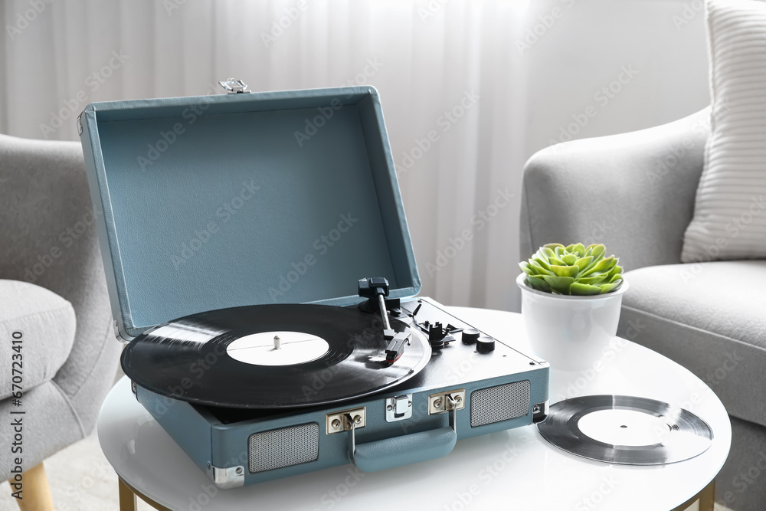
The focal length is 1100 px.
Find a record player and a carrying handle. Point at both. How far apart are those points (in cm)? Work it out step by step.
Record player: pixel (285, 286), depth ≈ 123.4 cm
Carrying handle: pixel (404, 447), depth ≈ 93.5 cm
Difference across the image ≈ 18.0 cm
Depth difference = 123.4 − 93.5 = 29.9 cm
Total distance = √(difference across the image² + depth difference²) = √(18.0² + 29.9²) = 34.9 cm
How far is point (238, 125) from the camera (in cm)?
126.1
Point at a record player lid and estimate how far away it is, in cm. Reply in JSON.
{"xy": [243, 201], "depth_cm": 123.8}
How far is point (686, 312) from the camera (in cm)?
133.6
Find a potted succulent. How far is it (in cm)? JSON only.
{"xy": [571, 302], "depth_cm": 110.3}
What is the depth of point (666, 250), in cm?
156.5
